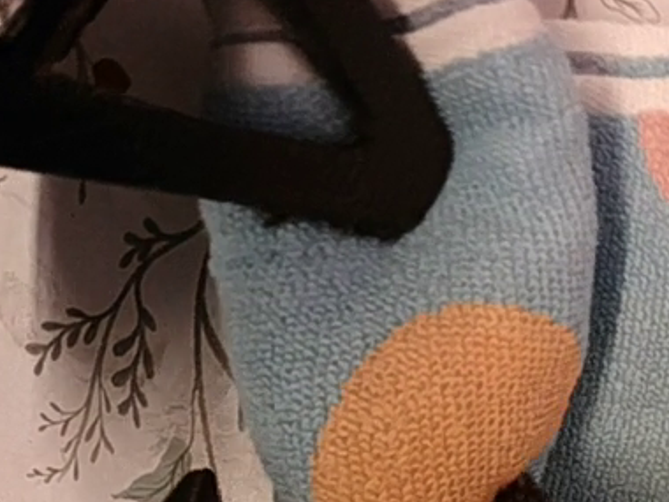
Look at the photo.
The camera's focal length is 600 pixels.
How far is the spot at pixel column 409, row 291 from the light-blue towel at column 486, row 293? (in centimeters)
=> 1.1
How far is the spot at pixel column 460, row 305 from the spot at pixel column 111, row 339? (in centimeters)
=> 8.3
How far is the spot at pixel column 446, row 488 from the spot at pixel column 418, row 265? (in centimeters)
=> 3.2
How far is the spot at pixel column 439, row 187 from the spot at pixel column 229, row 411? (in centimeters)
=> 6.8
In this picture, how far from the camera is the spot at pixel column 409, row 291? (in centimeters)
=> 8.4
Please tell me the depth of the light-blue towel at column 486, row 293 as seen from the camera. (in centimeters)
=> 8.2
